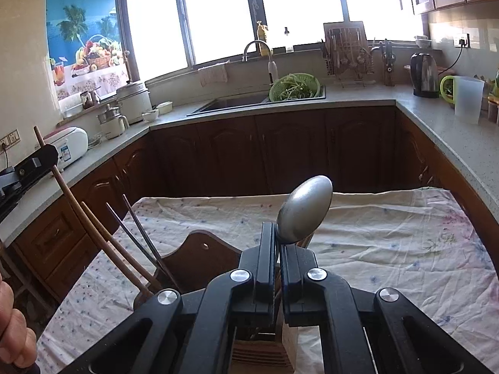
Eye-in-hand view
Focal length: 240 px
[request] Looking at the picture, what's the actual width of the spoon at (303, 211)?
(A) 0.03 metres (B) 0.02 metres (C) 0.04 metres (D) 0.06 metres
[reply] B
[request] The spoon at (303, 211) length?
(A) 0.02 metres (B) 0.04 metres
[reply] B
[request] Range to the floral cloth at (409, 240)?
(A) 0.35 metres (B) 0.18 metres
[reply] A
[request] How far is the floral cloth at (409, 240) located from the kettle at (424, 72)?
(A) 0.99 metres (B) 1.41 metres
[reply] A
